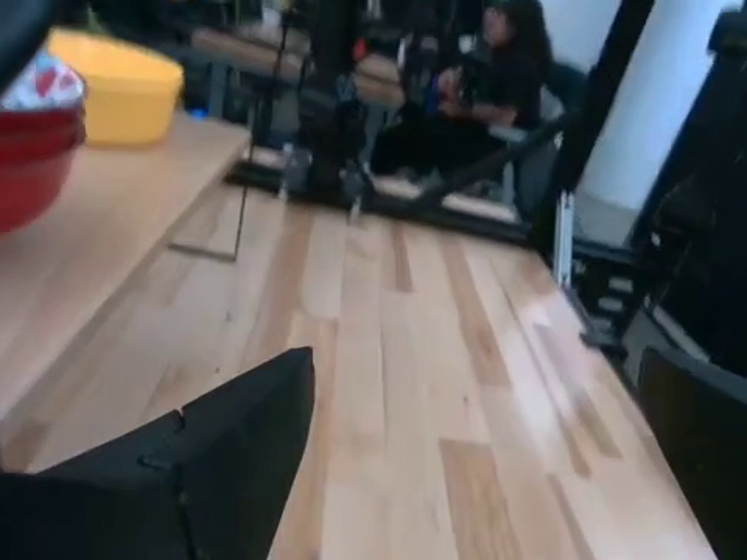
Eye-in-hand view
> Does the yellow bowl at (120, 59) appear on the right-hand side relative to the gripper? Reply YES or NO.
NO.
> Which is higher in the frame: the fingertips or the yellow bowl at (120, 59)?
The yellow bowl at (120, 59).
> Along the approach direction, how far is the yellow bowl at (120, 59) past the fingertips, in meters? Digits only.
0.310
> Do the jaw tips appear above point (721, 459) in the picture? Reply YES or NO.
YES.
